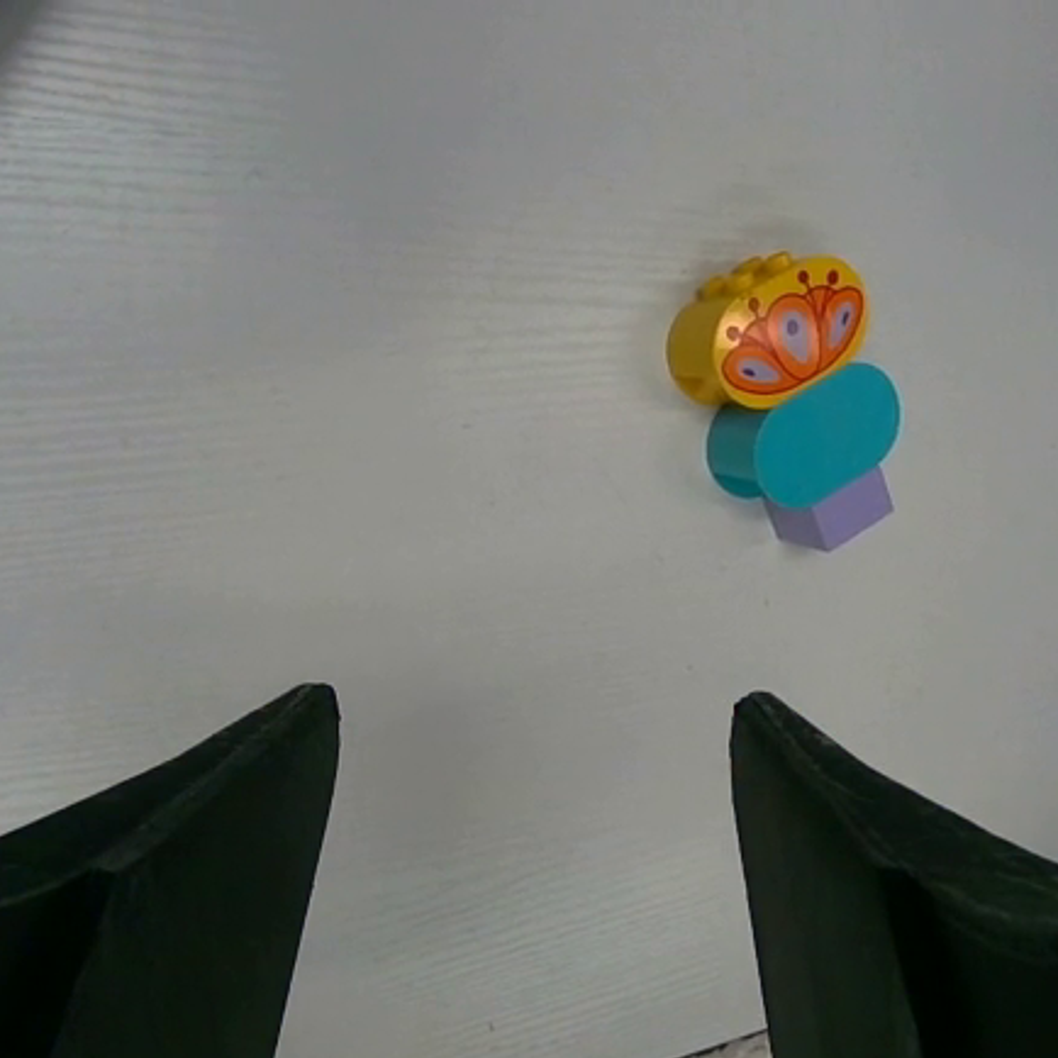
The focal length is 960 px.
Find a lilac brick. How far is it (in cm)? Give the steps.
Position in the image: (825, 525)
Endpoints: (777, 533), (891, 498)
Apparent size = sqrt((891 - 777)**2 + (533 - 498)**2) = 119 px
Physical size ~ 4.2 cm
Distance = focal length * physical size / apparent size = 960 * 4.2 / 119 = 33.9 cm
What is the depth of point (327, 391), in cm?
28.9
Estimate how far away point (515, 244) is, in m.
0.301
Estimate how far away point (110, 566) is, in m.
0.276
